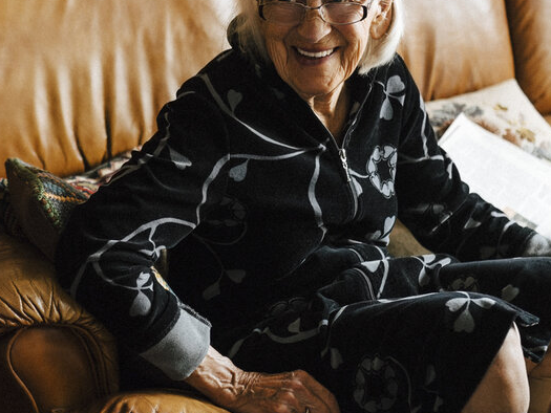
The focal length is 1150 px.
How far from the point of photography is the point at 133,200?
1670 mm

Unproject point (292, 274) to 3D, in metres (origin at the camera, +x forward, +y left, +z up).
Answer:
(1.80, -0.02, -0.11)

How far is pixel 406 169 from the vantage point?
2001 mm

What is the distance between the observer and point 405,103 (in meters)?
1.96

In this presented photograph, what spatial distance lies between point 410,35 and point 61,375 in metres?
1.41

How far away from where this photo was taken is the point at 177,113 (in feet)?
5.74

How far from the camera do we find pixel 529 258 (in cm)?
185

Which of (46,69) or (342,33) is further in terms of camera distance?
(46,69)

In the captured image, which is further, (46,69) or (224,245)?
(46,69)

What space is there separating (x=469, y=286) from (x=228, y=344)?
388 mm

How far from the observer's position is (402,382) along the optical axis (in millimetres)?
1636

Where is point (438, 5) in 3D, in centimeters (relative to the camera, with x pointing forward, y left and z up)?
(277, -38, 47)

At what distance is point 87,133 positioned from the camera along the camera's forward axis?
2246 millimetres

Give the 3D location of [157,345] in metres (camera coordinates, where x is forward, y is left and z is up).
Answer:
(1.61, 0.17, -0.20)

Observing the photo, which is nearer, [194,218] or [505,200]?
[194,218]

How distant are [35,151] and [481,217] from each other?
2.74ft

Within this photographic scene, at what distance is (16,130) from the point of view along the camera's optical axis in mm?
2152

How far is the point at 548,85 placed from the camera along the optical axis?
9.85 ft

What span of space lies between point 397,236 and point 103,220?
82cm

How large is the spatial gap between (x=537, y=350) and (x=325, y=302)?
0.31 metres

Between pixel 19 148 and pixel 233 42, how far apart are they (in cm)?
55
